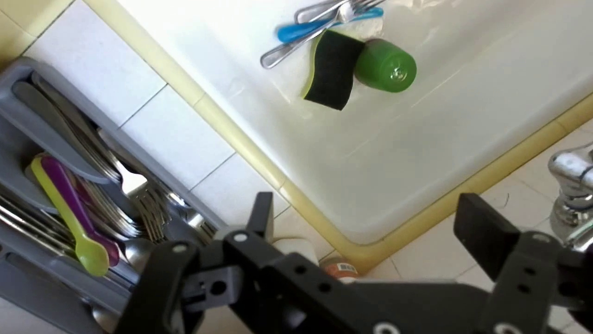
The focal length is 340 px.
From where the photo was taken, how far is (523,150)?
49.5 cm

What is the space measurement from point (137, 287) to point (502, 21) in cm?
68.6

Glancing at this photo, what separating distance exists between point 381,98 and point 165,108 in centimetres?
36.4

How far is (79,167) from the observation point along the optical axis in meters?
0.358

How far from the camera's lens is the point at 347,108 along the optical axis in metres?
0.592

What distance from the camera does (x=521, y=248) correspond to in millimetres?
108

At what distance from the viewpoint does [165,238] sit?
1.375 ft

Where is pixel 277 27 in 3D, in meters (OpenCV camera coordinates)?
(-0.033, -0.217, 0.523)

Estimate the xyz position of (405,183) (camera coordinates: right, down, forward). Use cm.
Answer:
(17.0, 2.5, 54.6)

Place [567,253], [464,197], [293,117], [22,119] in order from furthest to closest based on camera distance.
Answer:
1. [293,117]
2. [22,119]
3. [464,197]
4. [567,253]

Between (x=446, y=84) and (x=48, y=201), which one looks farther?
(x=446, y=84)

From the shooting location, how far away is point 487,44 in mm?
582

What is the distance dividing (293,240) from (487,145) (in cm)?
32.0

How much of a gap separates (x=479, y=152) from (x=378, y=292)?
1.603ft

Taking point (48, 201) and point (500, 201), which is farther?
point (500, 201)

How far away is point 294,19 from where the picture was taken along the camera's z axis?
1.715 ft

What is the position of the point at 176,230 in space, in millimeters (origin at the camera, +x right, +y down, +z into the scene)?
(-153, 78, 425)

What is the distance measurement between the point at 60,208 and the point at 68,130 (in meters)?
0.090

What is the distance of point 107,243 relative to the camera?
411 millimetres

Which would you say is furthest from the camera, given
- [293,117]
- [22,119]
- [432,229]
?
[293,117]

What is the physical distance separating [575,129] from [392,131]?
256 millimetres

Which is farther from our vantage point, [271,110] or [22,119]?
[271,110]

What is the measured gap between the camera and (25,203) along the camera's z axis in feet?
1.233
